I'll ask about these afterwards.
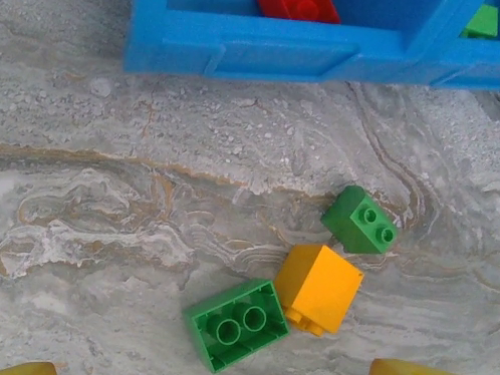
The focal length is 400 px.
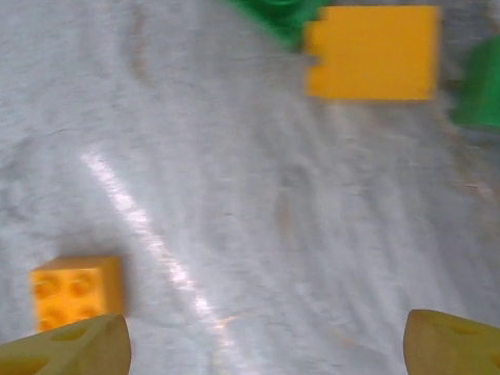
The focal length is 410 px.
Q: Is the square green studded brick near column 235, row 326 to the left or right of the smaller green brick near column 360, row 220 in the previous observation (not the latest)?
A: Left
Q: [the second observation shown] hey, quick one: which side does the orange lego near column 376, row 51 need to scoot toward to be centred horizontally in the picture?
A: Left
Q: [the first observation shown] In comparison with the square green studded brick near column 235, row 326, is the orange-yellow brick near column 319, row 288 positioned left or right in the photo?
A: Right
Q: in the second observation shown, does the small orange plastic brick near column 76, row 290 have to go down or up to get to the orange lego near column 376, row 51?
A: Up
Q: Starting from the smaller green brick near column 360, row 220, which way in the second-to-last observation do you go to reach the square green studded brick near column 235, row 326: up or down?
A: Down
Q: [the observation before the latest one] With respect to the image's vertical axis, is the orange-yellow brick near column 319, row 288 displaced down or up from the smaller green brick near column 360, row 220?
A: Down
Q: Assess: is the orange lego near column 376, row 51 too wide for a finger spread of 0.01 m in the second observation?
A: Yes
